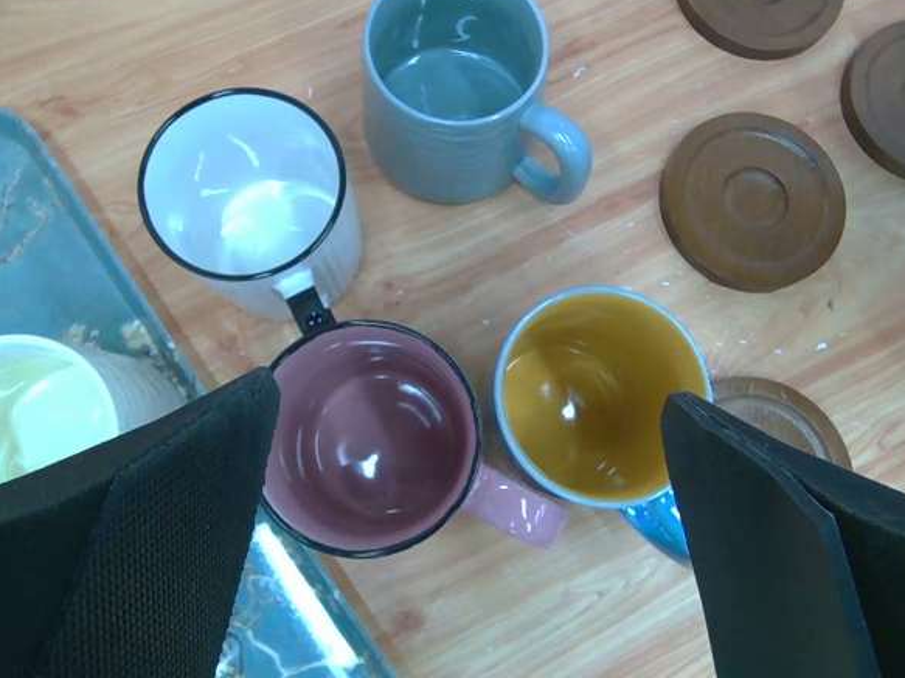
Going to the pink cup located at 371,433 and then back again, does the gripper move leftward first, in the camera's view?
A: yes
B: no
A
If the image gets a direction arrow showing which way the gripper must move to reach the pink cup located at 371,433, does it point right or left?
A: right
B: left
B
